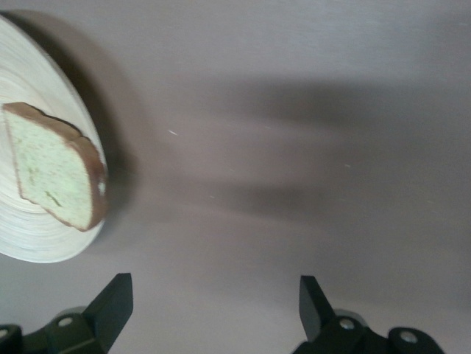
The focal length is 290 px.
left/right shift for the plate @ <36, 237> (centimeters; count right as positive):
-24.9
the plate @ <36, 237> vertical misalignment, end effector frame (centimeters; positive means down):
4.0
